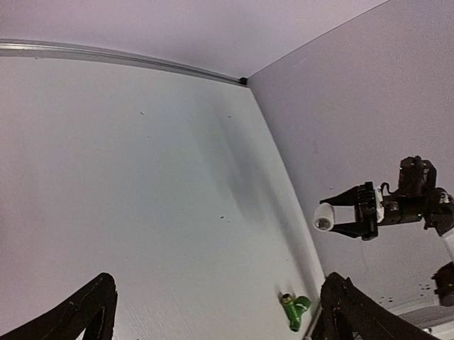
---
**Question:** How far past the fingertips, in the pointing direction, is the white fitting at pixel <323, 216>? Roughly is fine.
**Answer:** 25 cm

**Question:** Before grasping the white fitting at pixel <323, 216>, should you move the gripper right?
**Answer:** yes

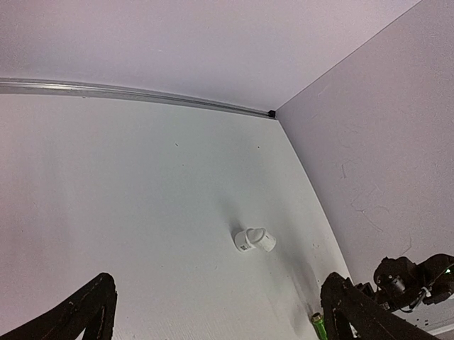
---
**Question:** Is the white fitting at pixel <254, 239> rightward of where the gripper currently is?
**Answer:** yes

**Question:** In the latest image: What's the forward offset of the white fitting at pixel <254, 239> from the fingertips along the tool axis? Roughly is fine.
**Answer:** 24 cm

